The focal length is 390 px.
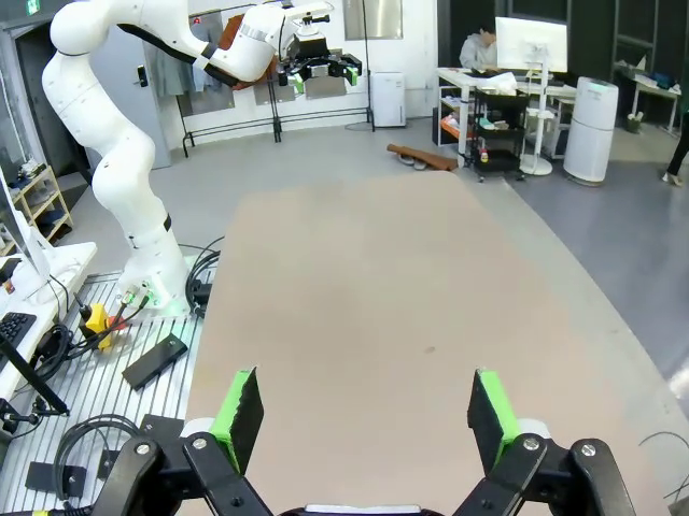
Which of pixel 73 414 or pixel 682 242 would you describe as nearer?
pixel 73 414

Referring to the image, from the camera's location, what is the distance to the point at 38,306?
31.92 inches

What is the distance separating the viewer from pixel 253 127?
3.992m

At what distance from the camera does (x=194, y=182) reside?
3.240m

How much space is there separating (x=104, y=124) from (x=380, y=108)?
11.547ft

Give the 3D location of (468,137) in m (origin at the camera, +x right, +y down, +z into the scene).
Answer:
(1.012, -1.070, 2.993)

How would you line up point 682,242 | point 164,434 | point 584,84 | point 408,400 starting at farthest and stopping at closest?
point 584,84 > point 682,242 > point 164,434 > point 408,400

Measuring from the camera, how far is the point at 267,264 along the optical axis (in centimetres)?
74.9

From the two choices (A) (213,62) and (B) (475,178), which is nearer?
(A) (213,62)

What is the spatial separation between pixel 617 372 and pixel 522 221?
1259 millimetres

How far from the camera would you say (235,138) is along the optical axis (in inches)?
159.76

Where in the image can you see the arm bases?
(155, 282)

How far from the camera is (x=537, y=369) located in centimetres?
50.2

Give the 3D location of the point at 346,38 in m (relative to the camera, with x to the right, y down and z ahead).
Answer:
(0.002, -2.362, 3.560)

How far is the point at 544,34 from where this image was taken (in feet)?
7.854

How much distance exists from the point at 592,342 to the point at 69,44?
2.134 m

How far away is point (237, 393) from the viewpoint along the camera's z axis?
120mm

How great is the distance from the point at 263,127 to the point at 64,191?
2448 mm
